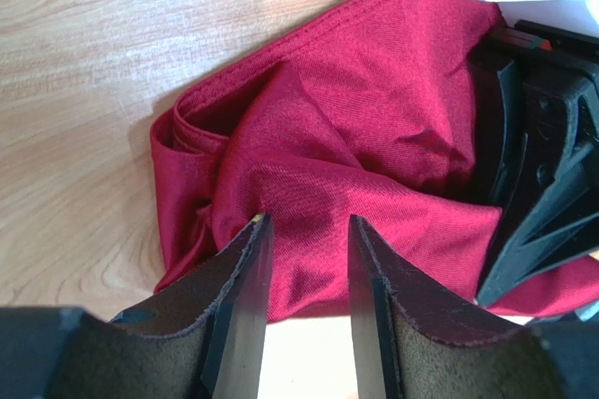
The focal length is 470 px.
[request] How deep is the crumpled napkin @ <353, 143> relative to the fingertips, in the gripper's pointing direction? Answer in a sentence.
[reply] The approach-axis offset between the TCP and the crumpled napkin @ <353, 143> is 1.8 inches.
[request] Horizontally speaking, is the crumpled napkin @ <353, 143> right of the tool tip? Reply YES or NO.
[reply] YES.
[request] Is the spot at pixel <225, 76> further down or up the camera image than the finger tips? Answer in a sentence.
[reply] The spot at pixel <225, 76> is further up in the camera image.
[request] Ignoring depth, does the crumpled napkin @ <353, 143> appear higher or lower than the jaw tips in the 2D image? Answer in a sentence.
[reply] The crumpled napkin @ <353, 143> is higher in the 2D image.
